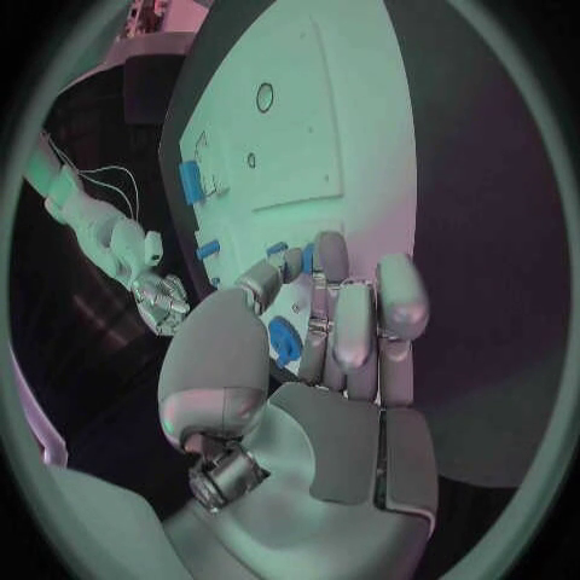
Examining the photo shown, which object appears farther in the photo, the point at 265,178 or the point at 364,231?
the point at 265,178

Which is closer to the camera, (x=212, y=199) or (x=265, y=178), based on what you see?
(x=265, y=178)

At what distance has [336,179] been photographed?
0.105 meters

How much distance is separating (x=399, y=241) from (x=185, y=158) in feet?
1.262

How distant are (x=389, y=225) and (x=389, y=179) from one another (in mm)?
26

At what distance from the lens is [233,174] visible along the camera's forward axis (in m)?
0.178

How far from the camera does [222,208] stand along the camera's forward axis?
0.223 meters

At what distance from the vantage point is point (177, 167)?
12.28 inches

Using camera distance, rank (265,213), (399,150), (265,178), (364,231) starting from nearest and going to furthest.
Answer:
(399,150), (364,231), (265,178), (265,213)

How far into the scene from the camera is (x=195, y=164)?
0.708 ft

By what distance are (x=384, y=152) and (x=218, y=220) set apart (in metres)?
0.244

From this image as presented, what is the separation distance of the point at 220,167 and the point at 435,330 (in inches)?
10.76

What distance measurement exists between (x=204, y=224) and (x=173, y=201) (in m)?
0.273

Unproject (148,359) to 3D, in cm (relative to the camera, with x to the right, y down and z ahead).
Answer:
(-110.4, 41.9, 94.1)

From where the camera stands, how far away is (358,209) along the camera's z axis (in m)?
0.109

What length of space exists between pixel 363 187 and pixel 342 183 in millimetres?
16

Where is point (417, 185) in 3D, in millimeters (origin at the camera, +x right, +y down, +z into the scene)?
(82, -55, 77)

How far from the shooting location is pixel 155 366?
925 millimetres

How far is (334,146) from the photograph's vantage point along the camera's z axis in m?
0.096

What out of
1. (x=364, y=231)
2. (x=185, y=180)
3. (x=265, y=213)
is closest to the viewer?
(x=364, y=231)

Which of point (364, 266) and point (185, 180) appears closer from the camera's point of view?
point (364, 266)

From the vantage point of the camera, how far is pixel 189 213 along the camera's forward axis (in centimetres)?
34.3

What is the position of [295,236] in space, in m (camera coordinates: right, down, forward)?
(0.005, -0.042, 0.152)
